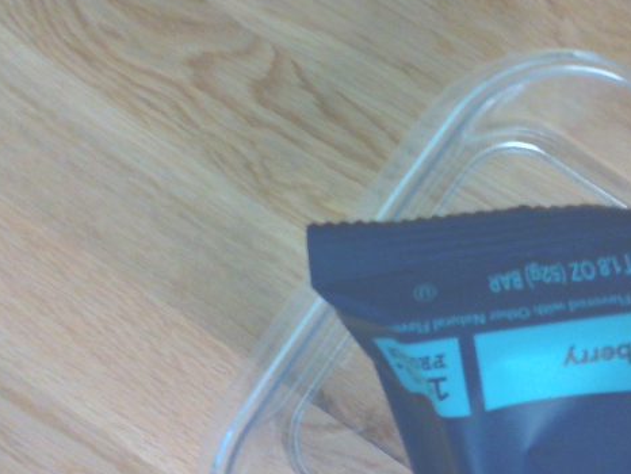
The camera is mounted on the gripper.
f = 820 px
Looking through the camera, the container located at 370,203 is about 310 millimeters away.
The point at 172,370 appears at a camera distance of 311 millimeters.
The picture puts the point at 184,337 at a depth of 311 millimeters.
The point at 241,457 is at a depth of 310 millimeters.
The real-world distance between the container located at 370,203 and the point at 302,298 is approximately 44 millimeters.
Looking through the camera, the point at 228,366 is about 311 millimeters away.
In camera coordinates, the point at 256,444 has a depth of 310 millimeters.
